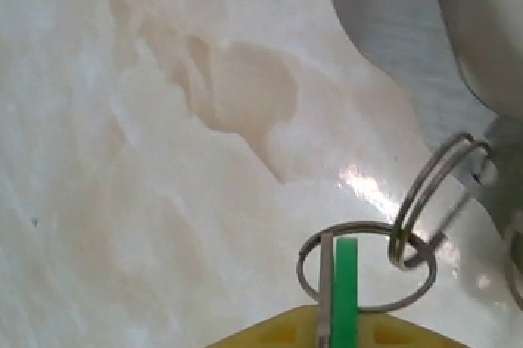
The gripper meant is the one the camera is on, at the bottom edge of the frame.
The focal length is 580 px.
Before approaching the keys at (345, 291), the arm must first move 0.0 in right and 1.0 in up.
